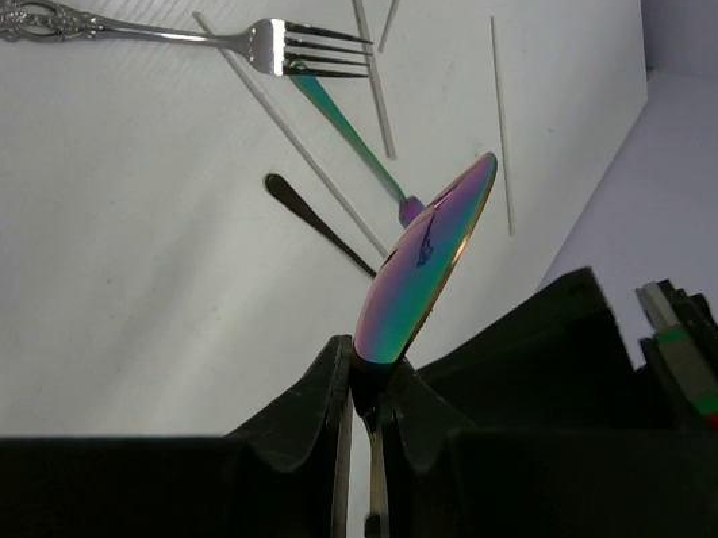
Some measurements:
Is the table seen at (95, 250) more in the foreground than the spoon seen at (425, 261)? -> nope
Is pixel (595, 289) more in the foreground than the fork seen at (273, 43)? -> yep
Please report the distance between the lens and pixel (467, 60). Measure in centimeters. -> 39.8 cm
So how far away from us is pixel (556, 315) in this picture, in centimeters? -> 16.5 cm
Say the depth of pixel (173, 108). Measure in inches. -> 9.9 in
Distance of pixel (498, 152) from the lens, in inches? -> 18.9 in
